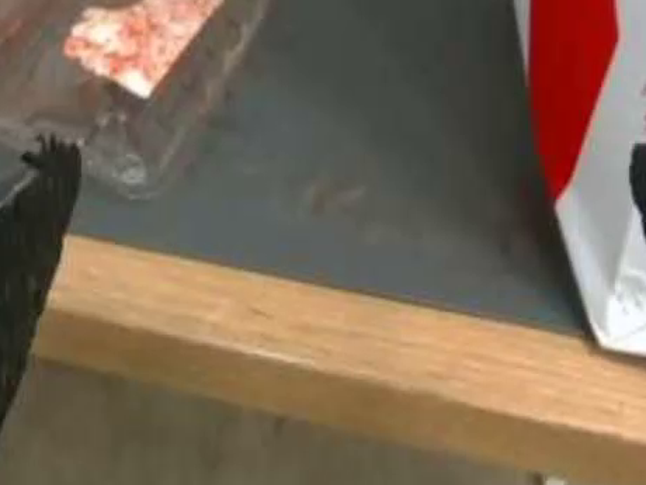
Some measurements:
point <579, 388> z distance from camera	265 millimeters
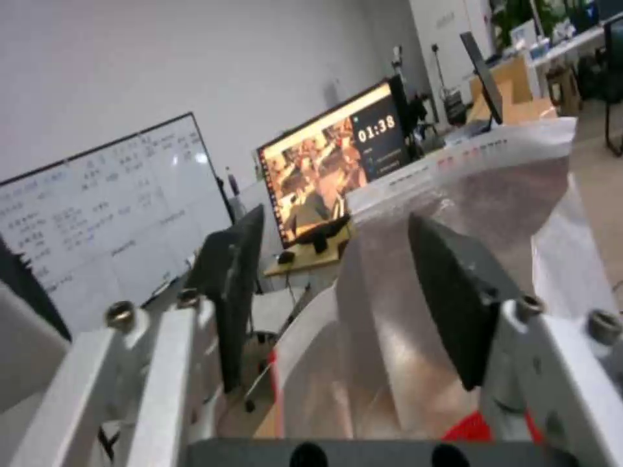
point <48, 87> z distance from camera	2381 millimeters
